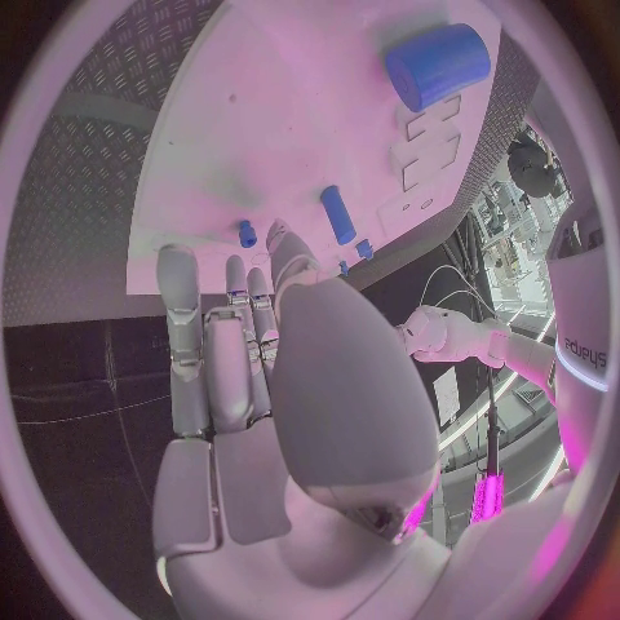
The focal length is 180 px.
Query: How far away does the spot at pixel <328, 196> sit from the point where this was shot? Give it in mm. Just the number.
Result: 133
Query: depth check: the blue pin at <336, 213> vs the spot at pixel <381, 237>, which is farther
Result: spot at pixel <381, 237>
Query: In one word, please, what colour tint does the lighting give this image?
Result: Pink
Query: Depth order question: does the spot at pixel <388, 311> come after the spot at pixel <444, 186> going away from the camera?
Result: yep
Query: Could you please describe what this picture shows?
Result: A wide-angle view shows a grey robotic hand reaching toward a pale surface with several blue objects on it, while part of a white robot and another hand are visible on the right.
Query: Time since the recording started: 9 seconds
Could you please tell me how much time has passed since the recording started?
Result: 9 seconds have passed since the recording started.
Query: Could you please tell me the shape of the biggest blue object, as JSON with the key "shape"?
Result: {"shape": "cylinder"}
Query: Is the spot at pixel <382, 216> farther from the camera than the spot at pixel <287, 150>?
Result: yep
